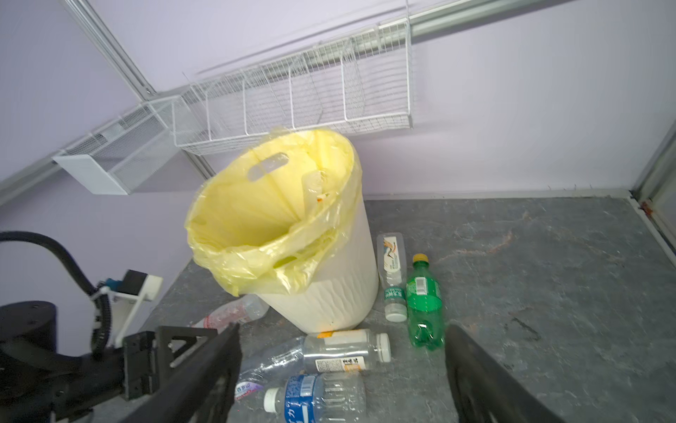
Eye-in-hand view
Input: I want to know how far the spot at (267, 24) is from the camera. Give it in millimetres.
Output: It's 500 mm away.
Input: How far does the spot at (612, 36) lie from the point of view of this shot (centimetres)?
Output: About 37.5 cm.
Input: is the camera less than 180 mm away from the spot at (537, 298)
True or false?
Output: false
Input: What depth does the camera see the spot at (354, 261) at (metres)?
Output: It's 0.369 m away.
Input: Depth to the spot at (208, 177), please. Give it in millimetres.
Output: Approximately 880 mm.
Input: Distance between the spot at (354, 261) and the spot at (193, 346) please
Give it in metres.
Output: Somewhere around 0.282 m.
